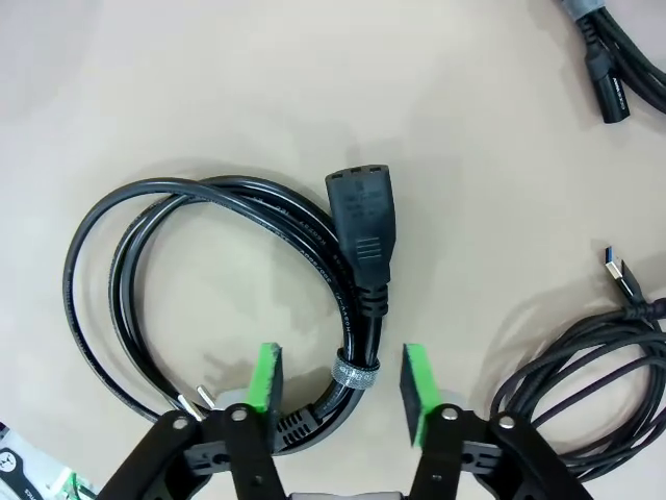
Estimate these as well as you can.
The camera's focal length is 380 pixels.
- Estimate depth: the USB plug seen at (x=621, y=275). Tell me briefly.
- Its depth is about 14.6 cm.
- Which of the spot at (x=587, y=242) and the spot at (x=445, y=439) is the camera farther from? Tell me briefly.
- The spot at (x=587, y=242) is farther.
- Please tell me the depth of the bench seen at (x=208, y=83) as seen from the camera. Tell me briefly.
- Close to 14.6 cm.
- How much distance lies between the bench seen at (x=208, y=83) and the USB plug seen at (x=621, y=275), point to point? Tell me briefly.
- 21.2 cm
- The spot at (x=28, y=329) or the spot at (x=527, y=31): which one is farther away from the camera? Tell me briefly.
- The more distant is the spot at (x=28, y=329).
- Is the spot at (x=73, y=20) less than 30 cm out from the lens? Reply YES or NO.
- YES
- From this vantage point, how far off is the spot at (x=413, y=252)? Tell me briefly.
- 16.2 cm or so.
